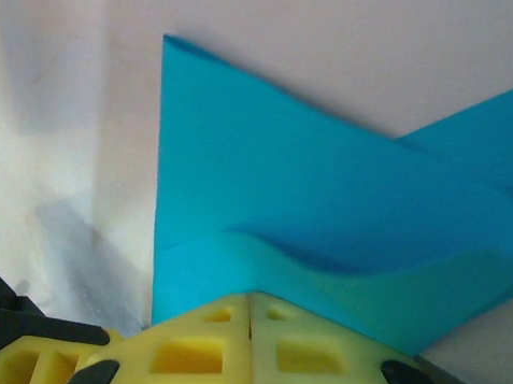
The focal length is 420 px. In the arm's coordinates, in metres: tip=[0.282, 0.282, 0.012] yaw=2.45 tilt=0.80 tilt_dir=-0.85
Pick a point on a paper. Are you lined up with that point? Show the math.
Paper: pixel (392, 238)
Spot straight below the gripper: (258, 309)
Error right in the picture ≈ 0.029 m
Error up in the picture ≈ 0.031 m
Picture right, in the arm's axes = (cos(yaw), sin(yaw)) = (cos(2.45), sin(2.45)) = (-0.770, 0.638)
Picture up, in the arm's axes = (-sin(yaw), cos(yaw)) = (-0.638, -0.770)
Move = error right × picture right + error up × picture up = 0.029 × (-0.770, 0.638) + 0.031 × (-0.638, -0.770) = (-0.042, -0.005) m
Goal = tip + move = (0.282, 0.282) + (-0.042, -0.005) = (0.240, 0.277) m
Length of the move = √((-0.042)² + (-0.005)²) = 0.042 m
Lined up (within 0.02 m)? 0.042 ≥ 0.02, so no
